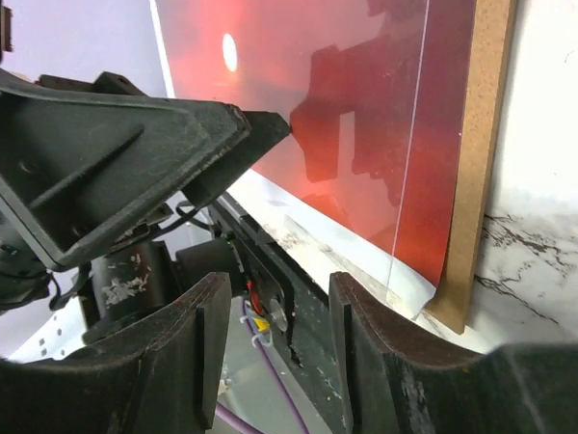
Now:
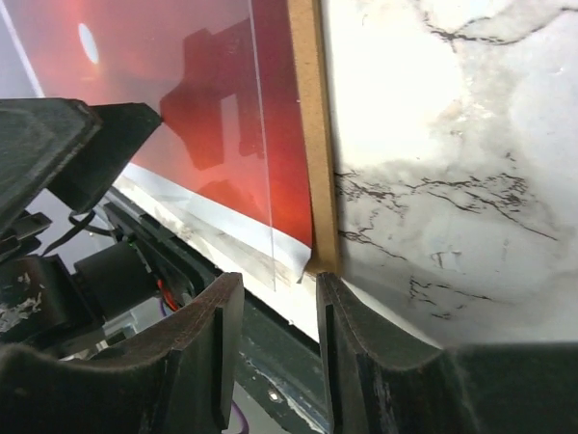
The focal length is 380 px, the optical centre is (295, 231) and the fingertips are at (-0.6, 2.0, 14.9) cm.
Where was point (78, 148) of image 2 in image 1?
[225, 150]
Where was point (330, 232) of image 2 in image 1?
[466, 276]
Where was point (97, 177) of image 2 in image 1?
[220, 177]
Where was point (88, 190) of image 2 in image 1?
[210, 188]
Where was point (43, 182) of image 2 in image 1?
[188, 178]
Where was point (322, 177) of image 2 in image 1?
[470, 217]
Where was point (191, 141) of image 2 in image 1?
[310, 153]
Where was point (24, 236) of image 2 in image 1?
[151, 223]
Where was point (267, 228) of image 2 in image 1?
[387, 256]
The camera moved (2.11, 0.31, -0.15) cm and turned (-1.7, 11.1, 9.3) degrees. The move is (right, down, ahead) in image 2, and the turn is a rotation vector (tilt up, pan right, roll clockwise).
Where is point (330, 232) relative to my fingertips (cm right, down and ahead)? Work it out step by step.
In image 1: (466, 276)
Lens distortion: small
With the camera's turn undone = (466, 276) rotated by (1.7, -11.1, -9.3) degrees = (387, 241)
Parallax in x = 387 - 330 = 57 px
Pixels from centre = 387 - 295 = 92 px
Depth = (focal length × move right - pixels from centre × move ahead) / parallax = (380 × 2.11 - 92 × (-0.15)) / 57 = (801.8 - (-13.8)) / 57 = 815.6 / 57 = 14.3 cm
Right of the camera = (x - centre x) × depth / focal length = (330 - 295) × 14.3 / 380 = 1.3 cm
Down from the camera = (y - centre y) × depth / focal length = (232 - 231) × 14.3 / 380 = 0.0 cm
From the fingertips = (right, down, depth) - fingertips = (1.3, 0.0, 14.3) - (-0.6, 2.0, 14.9) = (1.9, -2.0, -0.6) cm
Between the fingers? maybe
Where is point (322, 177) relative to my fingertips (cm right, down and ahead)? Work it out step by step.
In image 1: (470, 217)
Lens distortion: small
With the camera's turn undone = (470, 217) rotated by (1.7, -11.1, -9.3) degrees = (383, 186)
Parallax in x = 383 - 322 = 61 px
Pixels from centre = 383 - 295 = 88 px
Depth = (focal length × move right - pixels from centre × move ahead) / parallax = (380 × 2.11 - 88 × (-0.15)) / 61 = (801.8 - (-13.2)) / 61 = 815 / 61 = 13.4 cm
Right of the camera = (x - centre x) × depth / focal length = (322 - 295) × 13.4 / 380 = 1.0 cm
Down from the camera = (y - centre y) × depth / focal length = (177 - 231) × 13.4 / 380 = -1.9 cm
From the fingertips = (right, down, depth) - fingertips = (1.0, -1.9, 13.4) - (-0.6, 2.0, 14.9) = (1.6, -3.9, -1.5) cm
Between the fingers? no
